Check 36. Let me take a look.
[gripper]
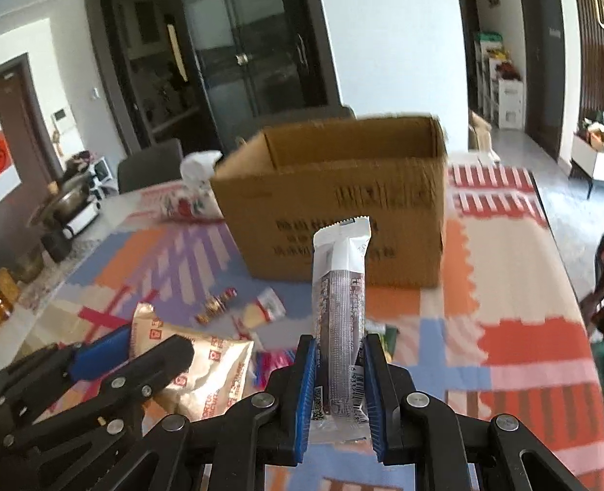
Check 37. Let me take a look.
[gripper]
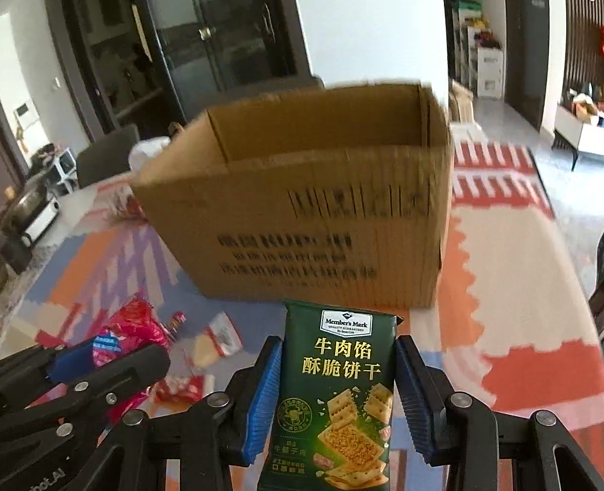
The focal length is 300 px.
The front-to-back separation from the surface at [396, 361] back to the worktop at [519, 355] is 7.6 cm.
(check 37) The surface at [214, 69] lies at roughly 130.2 cm from the camera.
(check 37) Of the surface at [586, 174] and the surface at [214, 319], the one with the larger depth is the surface at [586, 174].
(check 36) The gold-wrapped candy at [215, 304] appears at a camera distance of 33.8 cm.
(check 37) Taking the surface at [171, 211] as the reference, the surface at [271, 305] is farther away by 6.7 cm.
